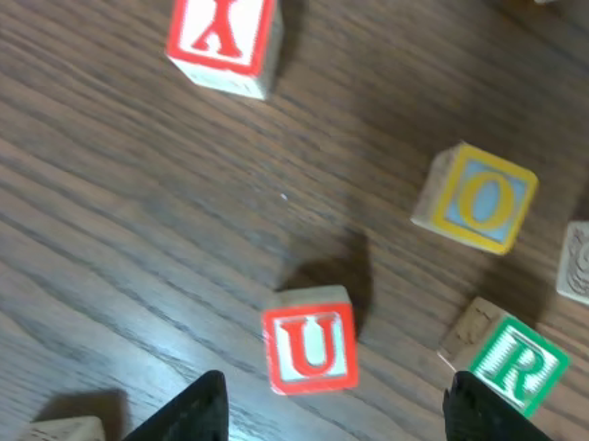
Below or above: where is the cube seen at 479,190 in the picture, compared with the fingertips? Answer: above
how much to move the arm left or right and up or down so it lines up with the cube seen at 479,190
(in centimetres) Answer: 4.9 cm to the right / 2.3 cm up
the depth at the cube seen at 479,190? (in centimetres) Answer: 14.6 cm
